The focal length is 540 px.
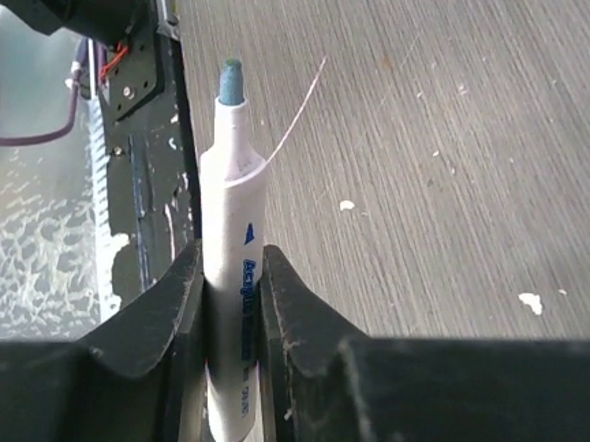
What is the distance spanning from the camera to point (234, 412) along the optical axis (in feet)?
0.432

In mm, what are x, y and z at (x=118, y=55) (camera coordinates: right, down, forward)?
(-162, -152, 471)

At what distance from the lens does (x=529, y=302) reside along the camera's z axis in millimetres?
239

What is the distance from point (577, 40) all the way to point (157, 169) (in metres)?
0.301

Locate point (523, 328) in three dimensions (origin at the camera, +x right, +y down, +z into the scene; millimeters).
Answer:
(96, 45, 240)

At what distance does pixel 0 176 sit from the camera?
0.639m

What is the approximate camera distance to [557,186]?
0.783 feet

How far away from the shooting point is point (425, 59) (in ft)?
0.943

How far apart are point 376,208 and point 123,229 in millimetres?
239

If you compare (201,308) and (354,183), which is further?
(354,183)

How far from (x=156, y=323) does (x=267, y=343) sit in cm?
1.9

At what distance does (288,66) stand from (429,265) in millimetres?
163

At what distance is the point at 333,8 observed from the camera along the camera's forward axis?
0.334 meters

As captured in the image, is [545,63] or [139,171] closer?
[545,63]

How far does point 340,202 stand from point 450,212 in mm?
64

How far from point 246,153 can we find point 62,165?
1.600 feet

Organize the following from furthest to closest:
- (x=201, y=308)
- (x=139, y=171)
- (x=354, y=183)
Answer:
(x=139, y=171) > (x=354, y=183) > (x=201, y=308)

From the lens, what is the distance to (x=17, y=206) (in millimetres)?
592

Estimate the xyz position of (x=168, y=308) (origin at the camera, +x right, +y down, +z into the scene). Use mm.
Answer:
(-22, 15, 94)

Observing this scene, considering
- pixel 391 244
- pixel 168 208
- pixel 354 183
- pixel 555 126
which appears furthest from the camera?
pixel 168 208

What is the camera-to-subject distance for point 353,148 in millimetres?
309

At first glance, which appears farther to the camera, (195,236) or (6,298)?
(6,298)

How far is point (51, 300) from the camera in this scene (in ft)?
1.645
